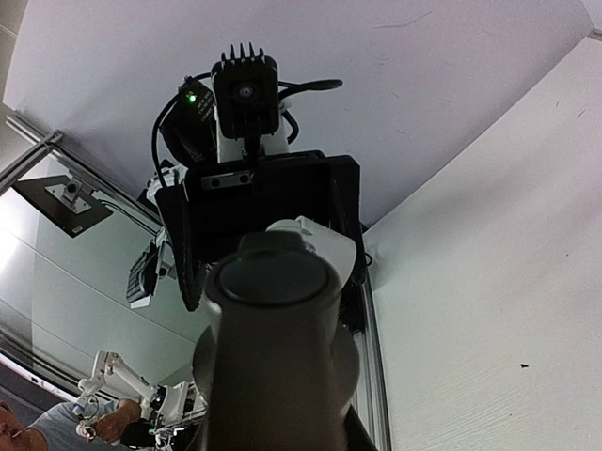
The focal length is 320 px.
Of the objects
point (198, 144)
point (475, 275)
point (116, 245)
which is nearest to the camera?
point (198, 144)

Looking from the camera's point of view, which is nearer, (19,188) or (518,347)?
(518,347)

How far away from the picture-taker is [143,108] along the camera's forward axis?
60.1cm

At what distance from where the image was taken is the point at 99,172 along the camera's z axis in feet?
2.281

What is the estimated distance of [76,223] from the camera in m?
0.651

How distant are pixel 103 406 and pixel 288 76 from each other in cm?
119.2

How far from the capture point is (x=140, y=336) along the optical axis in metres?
1.849

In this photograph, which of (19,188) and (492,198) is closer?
(492,198)

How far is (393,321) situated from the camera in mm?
523

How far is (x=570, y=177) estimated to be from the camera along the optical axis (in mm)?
356

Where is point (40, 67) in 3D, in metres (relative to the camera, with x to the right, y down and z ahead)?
(-0.579, -0.364, 0.520)

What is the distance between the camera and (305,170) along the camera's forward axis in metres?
0.210

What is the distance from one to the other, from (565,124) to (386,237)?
42.7 centimetres

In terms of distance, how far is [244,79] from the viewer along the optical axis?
158 mm

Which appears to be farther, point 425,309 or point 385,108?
point 385,108

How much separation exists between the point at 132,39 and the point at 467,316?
0.755m

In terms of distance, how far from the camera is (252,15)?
0.487m

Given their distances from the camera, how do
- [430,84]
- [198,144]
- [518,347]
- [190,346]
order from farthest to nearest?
[190,346] > [430,84] > [518,347] > [198,144]

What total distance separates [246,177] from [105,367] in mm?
1032

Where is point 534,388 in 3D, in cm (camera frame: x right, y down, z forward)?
(27.6, 18.6, 26.8)

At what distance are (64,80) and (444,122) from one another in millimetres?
826

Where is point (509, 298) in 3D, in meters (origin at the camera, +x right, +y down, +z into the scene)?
(0.290, 0.097, 0.364)

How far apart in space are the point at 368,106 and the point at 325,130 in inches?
3.79
